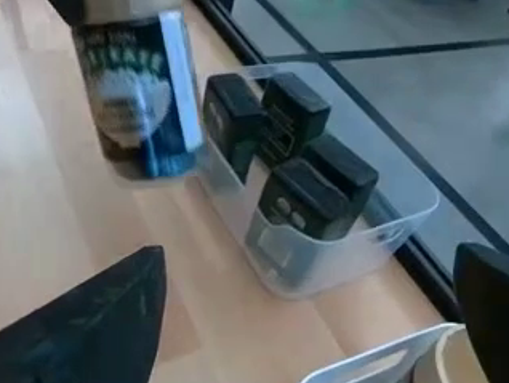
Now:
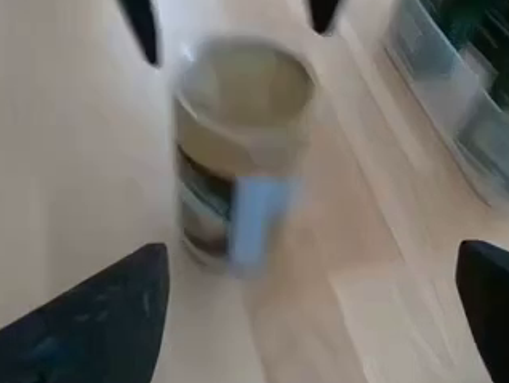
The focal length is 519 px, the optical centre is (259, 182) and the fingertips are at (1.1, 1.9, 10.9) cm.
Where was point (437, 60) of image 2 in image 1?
[227, 180]
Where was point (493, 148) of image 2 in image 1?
[274, 251]
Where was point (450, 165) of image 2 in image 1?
[242, 264]
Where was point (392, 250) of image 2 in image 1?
[195, 339]
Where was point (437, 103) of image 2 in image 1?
[231, 213]
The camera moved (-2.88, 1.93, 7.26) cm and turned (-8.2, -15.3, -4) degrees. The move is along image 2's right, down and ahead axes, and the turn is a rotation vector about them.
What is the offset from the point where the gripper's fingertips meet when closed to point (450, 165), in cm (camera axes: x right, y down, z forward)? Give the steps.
Same point in image 1: (242, 264)
Lens distortion: small
With the camera's turn undone = (242, 264) rotated by (8.2, 15.3, 4) degrees = (379, 193)
Disparity in x = 379 - 450 = -71 px
Pixels from centre = 379 - 259 = 120 px
Depth = (focal length · move right - pixels from centre · move ahead) / disparity = (519 · (-2.88) - 120 · 7.26) / (-71) = (-1494.72 - 871.2) / (-71) = -2365.92 / (-71) = 33.3 cm
Right of the camera = (x - centre x) · depth / focal length = (450 - 259) · 33.3 / 519 = 12.3 cm
Down from the camera = (y - centre y) · depth / focal length = (165 - 182) · 33.3 / 519 = -1.1 cm
Offset = (right, down, depth) - fingertips = (12.3, -1.1, 33.3) - (1.1, 1.9, 10.9) = (11.2, -3.0, 22.4) cm
Between the fingers? no
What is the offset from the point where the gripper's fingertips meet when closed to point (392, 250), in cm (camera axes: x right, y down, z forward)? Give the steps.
Same point in image 1: (195, 339)
Lens distortion: small
With the camera's turn undone = (195, 339) rotated by (8.2, 15.3, 4) degrees = (326, 261)
Disparity in x = 326 - 392 = -66 px
Pixels from centre = 326 - 259 = 67 px
Depth = (focal length · move right - pixels from centre · move ahead) / disparity = (519 · (-2.88) - 67 · 7.26) / (-66) = (-1494.72 - 486.42) / (-66) = -1981.14 / (-66) = 30.0 cm
Right of the camera = (x - centre x) · depth / focal length = (392 - 259) · 30.0 / 519 = 7.7 cm
Down from the camera = (y - centre y) · depth / focal length = (250 - 182) · 30.0 / 519 = 3.9 cm
Offset = (right, down, depth) - fingertips = (7.7, 3.9, 30.0) - (1.1, 1.9, 10.9) = (6.6, 2.0, 19.1) cm
Between the fingers? no
